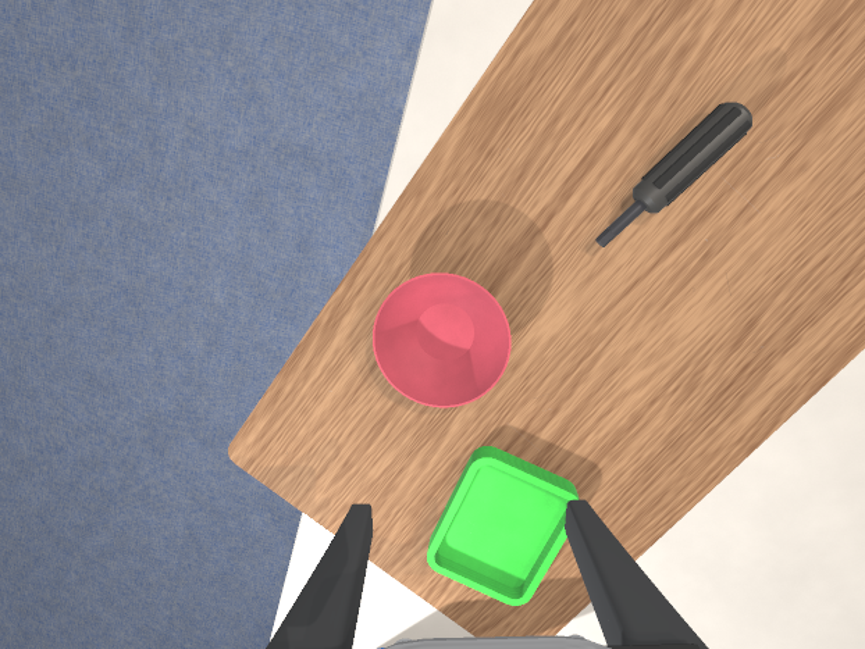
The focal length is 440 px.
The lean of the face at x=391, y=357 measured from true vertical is 39°.
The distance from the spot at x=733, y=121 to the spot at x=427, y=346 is 23.7 cm.
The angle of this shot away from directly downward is 15°.
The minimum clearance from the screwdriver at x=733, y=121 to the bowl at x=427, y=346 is 7.6 cm.
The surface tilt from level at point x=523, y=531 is 0°.
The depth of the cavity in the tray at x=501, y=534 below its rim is 1.2 cm.
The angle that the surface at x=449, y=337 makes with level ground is 0°.
